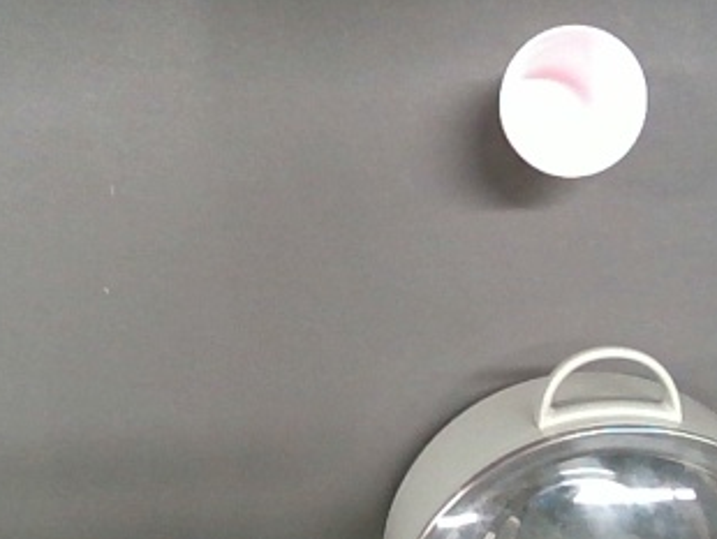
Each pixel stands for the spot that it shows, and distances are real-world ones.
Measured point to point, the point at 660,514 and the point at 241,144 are 34.0 cm apart.
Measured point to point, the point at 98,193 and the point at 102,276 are 5.2 cm apart.
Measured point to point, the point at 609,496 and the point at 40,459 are 36.3 cm apart.
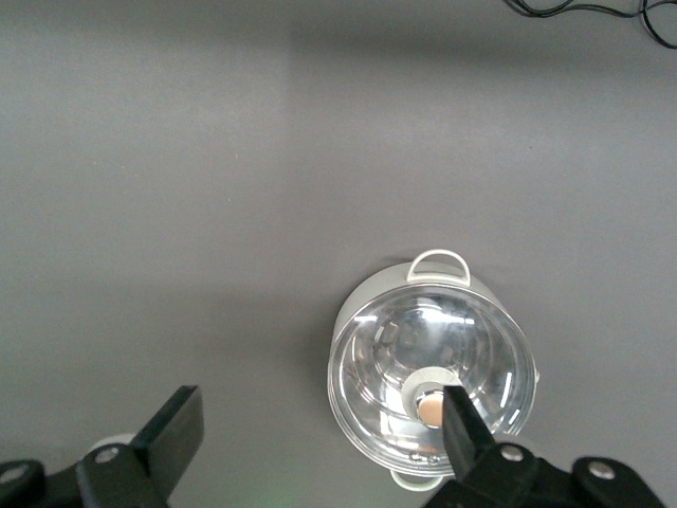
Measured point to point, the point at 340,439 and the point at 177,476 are 55.9 cm apart.
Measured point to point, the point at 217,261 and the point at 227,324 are 9.7 cm apart.
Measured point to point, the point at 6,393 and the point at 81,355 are 15.3 cm apart.
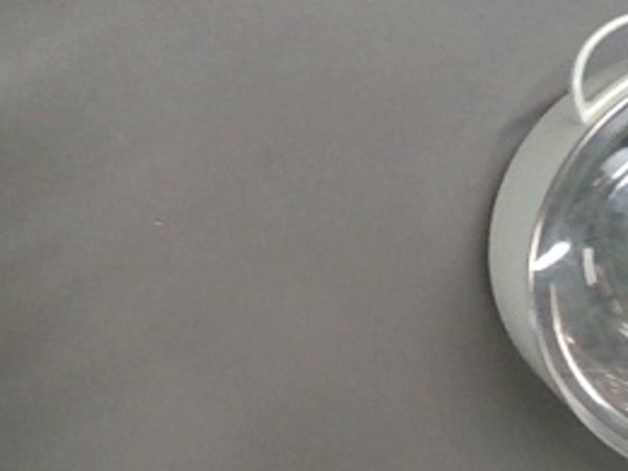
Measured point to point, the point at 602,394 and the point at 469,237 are 15.6 cm apart.
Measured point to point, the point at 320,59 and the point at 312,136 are 5.0 cm apart.
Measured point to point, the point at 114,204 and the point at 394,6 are 22.7 cm apart.
